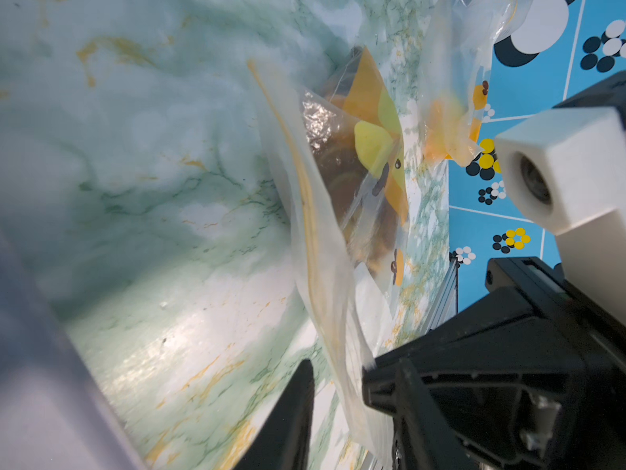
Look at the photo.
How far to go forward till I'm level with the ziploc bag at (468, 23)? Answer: 31.4 cm
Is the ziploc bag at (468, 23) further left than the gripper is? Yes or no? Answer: No
